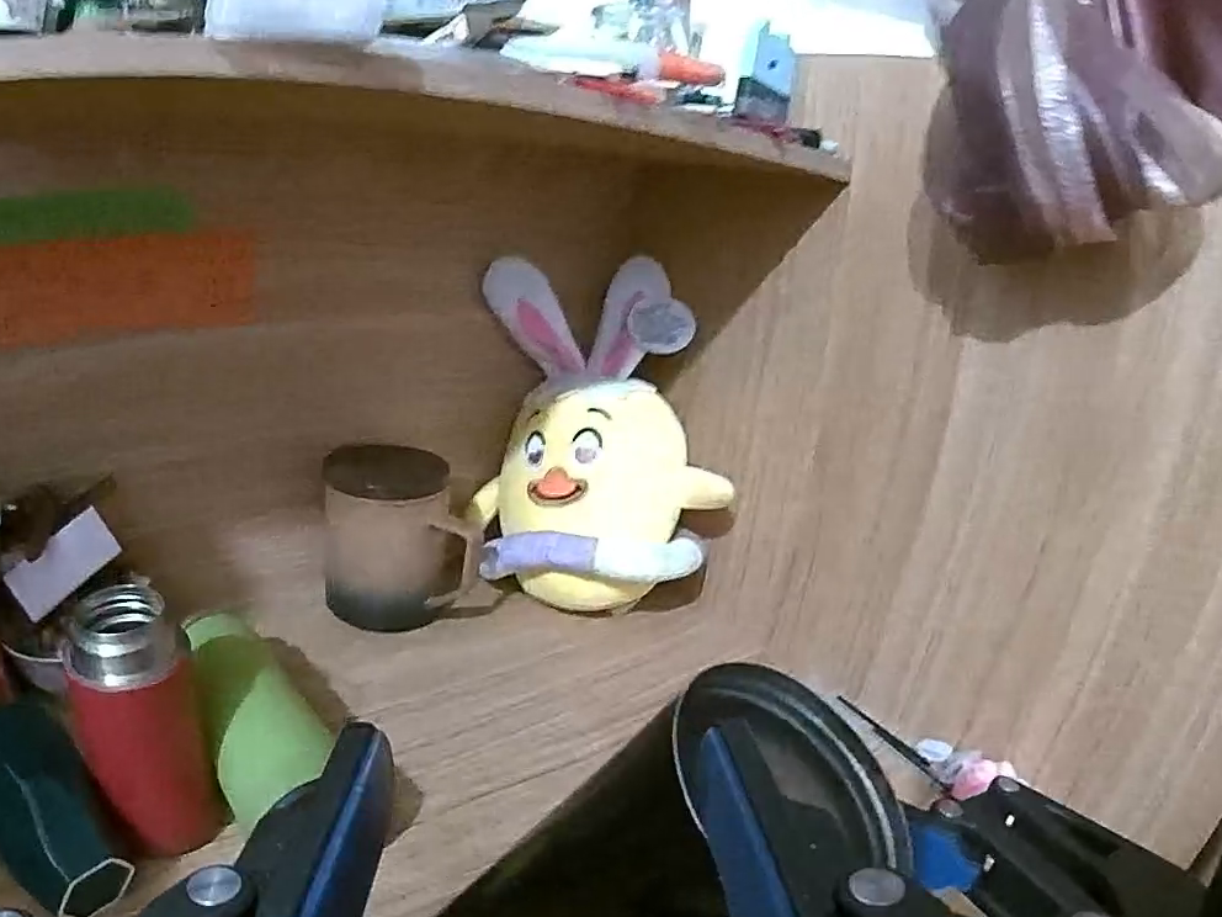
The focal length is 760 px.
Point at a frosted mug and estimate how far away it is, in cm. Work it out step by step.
Location: (383, 536)
Edges: (394, 445), (394, 632)
Size in the image = 632 - 445 = 187 px
Physical size ≈ 13.6 cm
Depth = focal length * physical size / size in the image = 760 * 13.6 / 187 = 55.3 cm
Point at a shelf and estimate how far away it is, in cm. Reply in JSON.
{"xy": [303, 85], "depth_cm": 24.6}
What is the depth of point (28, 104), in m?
0.217
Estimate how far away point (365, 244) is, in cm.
49.5
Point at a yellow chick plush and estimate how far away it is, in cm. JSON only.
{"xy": [600, 492], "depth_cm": 54.0}
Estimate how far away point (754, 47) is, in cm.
42.5
